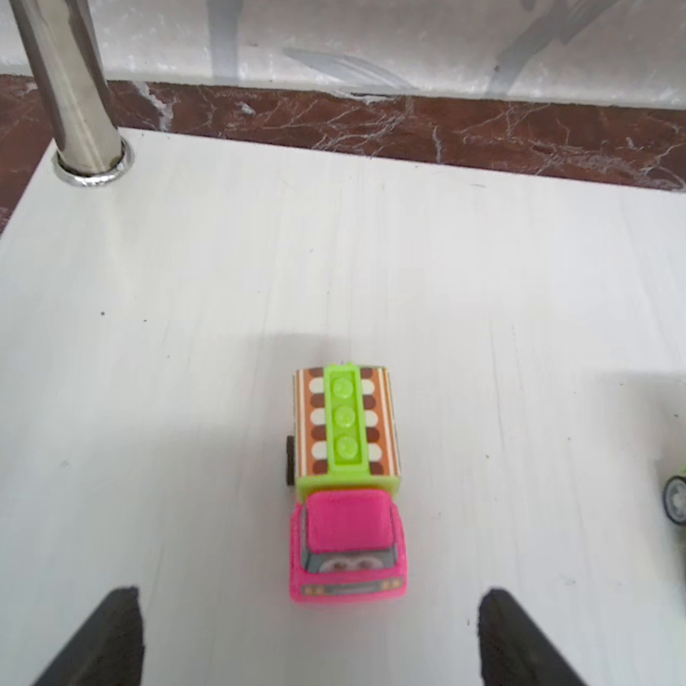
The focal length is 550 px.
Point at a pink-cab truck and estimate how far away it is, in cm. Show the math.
Position in the image: (345, 528)
Endpoints: (291, 485), (399, 482)
Span in the image = √((399 − 291)² + (485 − 482)²) = 108 px
Physical span ≈ 2.5 cm
Distance from the camera = focal length × physical span / span in the image = 550 × 2.5 / 108 = 12.7 cm
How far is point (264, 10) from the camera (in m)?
0.37
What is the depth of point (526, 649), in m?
0.08
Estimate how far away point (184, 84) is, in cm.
36.5
